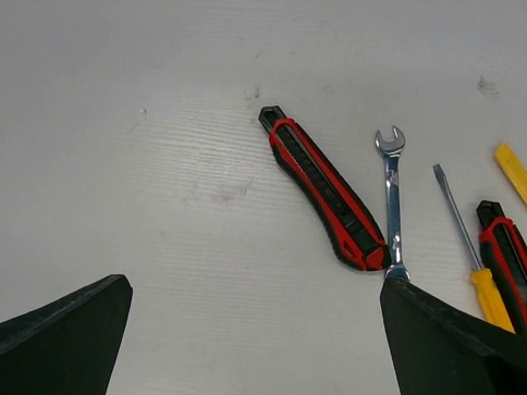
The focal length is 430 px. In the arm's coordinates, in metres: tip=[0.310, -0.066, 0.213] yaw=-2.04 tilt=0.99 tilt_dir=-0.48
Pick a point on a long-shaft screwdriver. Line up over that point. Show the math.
Long-shaft screwdriver: at (493, 307)
Going straight down, the gripper lands at: (260, 283)
Offset right in the image ≈ 0.182 m
Offset up in the image ≈ -0.018 m
Image right, in the arm's axes = (cos(yaw), sin(yaw)) = (cos(-2.04), sin(-2.04)) = (-0.452, -0.892)
Image up, in the arm's axes = (-sin(yaw), cos(yaw)) = (0.892, -0.452)
Move = offset right × image right + offset up × image up = 0.182 × (-0.452, -0.892) + (-0.018) × (0.892, -0.452) = (-0.098, -0.154) m
Goal = tip + move = (0.310, -0.066) + (-0.098, -0.154) = (0.212, -0.220) m
Distance to move = √((-0.098)² + (-0.154)²) = 0.183 m
Lined up already (within 0.02 m)? 0.183 ≥ 0.02, so no
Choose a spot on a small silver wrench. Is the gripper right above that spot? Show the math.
Small silver wrench: at (389, 149)
Going straight down, the gripper lands at: (260, 283)
Offset right in the image ≈ 0.104 m
Offset up in the image ≈ 0.110 m
Image right, in the arm's axes = (cos(yaw), sin(yaw)) = (cos(-2.04), sin(-2.04)) = (-0.452, -0.892)
Image up, in the arm's axes = (-sin(yaw), cos(yaw)) = (0.892, -0.452)
Move = offset right × image right + offset up × image up = 0.104 × (-0.452, -0.892) + 0.110 × (0.892, -0.452) = (0.051, -0.142) m
Goal = tip + move = (0.310, -0.066) + (0.051, -0.142) = (0.361, -0.208) m
Distance to move = √(0.051² + (-0.142)²) = 0.151 m
Lined up (within 0.02 m)? 0.151 ≥ 0.02, so no
